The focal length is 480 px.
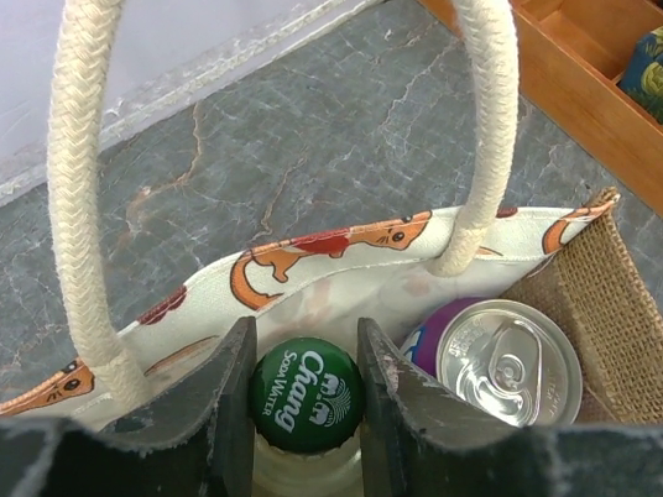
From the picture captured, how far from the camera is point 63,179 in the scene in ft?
0.306

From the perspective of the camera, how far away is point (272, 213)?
0.312m

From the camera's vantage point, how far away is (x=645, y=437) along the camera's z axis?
0.110 feet

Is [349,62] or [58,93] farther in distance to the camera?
[349,62]

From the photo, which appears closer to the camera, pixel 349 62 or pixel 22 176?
pixel 22 176

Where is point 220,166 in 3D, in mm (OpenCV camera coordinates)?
(-74, -55, 321)

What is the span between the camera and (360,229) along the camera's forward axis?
149mm

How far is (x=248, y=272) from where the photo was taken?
14.9 cm

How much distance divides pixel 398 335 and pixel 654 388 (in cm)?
9.6

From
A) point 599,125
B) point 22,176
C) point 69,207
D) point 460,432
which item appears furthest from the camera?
point 599,125

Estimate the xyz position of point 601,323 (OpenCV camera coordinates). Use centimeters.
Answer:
(9.1, 2.5, 16.4)

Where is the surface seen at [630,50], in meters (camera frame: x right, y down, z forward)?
(0.228, -0.151, 0.377)

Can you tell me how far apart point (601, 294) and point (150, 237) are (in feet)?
0.799

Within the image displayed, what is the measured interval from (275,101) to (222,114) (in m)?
0.039

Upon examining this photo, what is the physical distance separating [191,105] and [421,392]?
302 mm

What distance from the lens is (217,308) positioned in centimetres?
14.8

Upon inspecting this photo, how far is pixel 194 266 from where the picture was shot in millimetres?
292

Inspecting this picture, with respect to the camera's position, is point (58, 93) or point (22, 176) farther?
point (22, 176)

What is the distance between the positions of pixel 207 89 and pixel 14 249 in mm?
163

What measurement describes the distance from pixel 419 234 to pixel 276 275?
0.048 m

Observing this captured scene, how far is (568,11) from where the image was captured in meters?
0.398

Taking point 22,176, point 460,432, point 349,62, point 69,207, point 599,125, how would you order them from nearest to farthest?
point 460,432 < point 69,207 < point 22,176 < point 599,125 < point 349,62

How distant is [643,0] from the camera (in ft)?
1.165
